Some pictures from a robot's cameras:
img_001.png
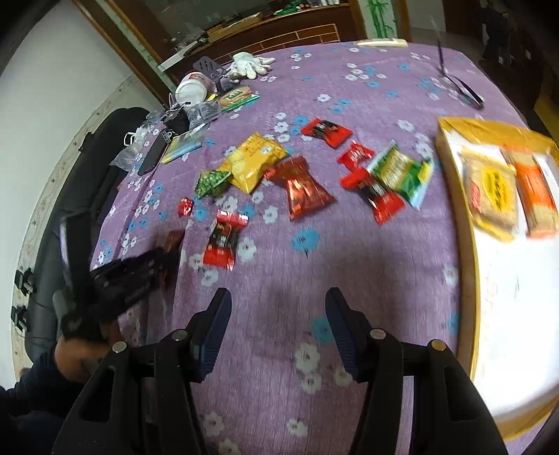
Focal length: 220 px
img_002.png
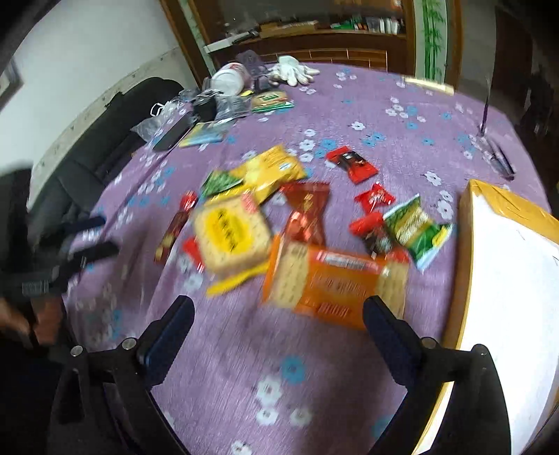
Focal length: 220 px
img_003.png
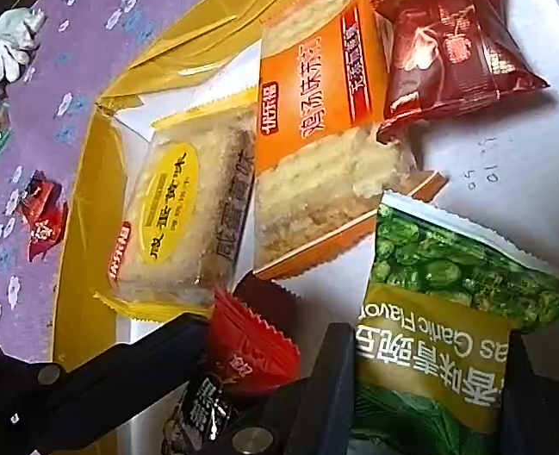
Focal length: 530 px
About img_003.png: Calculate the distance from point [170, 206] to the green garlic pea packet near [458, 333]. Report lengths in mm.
151 mm
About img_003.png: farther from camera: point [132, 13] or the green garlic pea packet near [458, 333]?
point [132, 13]
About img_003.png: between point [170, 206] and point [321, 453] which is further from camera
point [170, 206]
